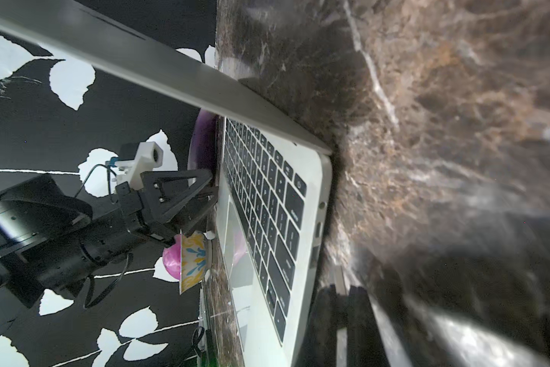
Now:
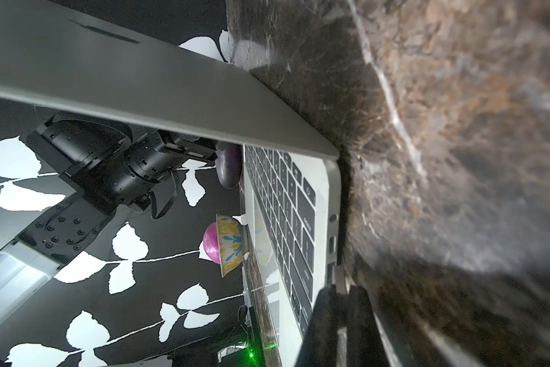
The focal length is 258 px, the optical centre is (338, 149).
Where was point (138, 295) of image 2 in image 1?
[73, 319]
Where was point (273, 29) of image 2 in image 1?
[270, 37]
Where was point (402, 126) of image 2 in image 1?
[382, 91]
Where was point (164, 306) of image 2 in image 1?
[104, 332]
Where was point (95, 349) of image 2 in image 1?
out of view
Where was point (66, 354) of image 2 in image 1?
out of view
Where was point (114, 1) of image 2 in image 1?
[102, 4]
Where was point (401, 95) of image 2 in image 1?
[382, 69]
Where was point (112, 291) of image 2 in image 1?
[42, 312]
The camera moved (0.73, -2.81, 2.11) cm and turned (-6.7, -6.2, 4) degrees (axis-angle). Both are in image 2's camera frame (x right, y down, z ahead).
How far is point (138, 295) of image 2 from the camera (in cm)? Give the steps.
Match in image 1: (73, 319)
Lens distortion: small, but non-square pixels can throw off triangulation
Depth by eye ≈ 65.1 cm
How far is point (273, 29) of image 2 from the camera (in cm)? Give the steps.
Match in image 1: (270, 37)
Lens distortion: small, but non-square pixels can throw off triangulation
Depth by eye ≈ 19.8 cm
